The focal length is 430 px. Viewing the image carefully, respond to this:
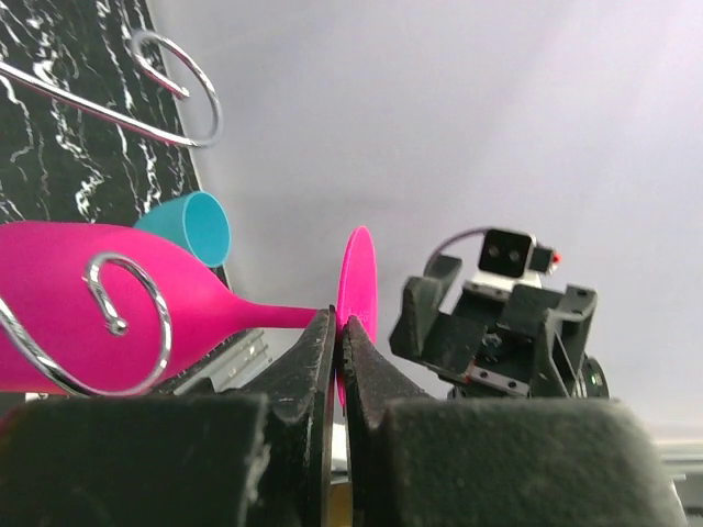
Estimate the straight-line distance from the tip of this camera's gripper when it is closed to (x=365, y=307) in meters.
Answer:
0.027

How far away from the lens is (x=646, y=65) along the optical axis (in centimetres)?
54.7

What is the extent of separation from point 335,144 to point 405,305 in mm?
490

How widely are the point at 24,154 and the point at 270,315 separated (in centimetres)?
44.8

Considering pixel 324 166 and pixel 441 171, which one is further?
pixel 324 166

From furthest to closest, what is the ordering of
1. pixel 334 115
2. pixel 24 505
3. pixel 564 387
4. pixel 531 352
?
pixel 334 115 → pixel 531 352 → pixel 564 387 → pixel 24 505

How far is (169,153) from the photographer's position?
68.1cm

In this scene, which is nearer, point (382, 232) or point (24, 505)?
point (24, 505)

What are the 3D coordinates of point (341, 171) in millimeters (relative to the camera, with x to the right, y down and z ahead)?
(-4, -157, 713)

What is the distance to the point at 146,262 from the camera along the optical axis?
17.3 centimetres

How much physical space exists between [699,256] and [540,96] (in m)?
0.310

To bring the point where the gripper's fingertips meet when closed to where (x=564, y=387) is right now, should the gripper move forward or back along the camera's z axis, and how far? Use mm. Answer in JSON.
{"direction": "forward", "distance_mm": 106}

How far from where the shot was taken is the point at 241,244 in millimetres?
797

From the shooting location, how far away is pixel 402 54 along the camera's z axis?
2.099ft

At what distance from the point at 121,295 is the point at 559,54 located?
0.633 m

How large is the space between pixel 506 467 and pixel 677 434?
84.6cm

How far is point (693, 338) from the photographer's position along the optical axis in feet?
2.021

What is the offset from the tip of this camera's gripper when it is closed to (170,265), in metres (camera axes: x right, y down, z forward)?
(-0.070, -0.019, 0.029)

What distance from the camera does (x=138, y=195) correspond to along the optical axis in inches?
23.67

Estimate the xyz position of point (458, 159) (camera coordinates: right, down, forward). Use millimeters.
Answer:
(174, -161, 650)

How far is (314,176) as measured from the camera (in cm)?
72.9

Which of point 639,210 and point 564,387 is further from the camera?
point 639,210

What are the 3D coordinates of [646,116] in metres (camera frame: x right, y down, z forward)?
(0.399, -0.197, 0.560)

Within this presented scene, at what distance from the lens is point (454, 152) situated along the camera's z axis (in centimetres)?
64.9

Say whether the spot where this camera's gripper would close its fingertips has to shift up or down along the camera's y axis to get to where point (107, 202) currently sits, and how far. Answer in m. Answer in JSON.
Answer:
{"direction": "up", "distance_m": 0.101}

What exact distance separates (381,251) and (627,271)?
366 mm

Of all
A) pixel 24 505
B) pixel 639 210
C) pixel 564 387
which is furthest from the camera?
pixel 639 210
